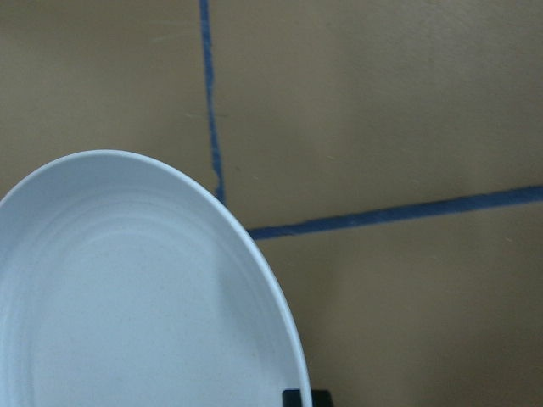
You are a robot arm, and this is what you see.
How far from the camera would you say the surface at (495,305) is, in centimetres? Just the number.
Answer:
26.2
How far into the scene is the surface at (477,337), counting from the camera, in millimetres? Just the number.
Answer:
266
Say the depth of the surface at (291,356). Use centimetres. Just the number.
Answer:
15.4
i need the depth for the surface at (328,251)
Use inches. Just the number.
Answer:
12.6
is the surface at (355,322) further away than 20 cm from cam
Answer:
yes
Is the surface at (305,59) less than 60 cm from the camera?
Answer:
yes
